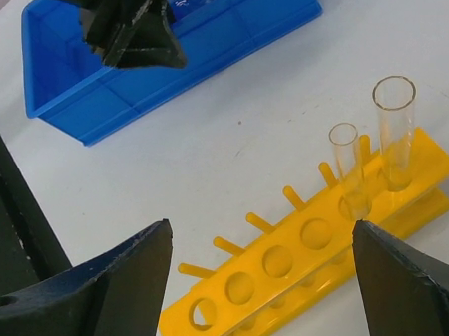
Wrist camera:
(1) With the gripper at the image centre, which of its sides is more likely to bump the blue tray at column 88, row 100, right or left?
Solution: left
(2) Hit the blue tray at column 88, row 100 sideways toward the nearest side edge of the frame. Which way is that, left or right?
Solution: left
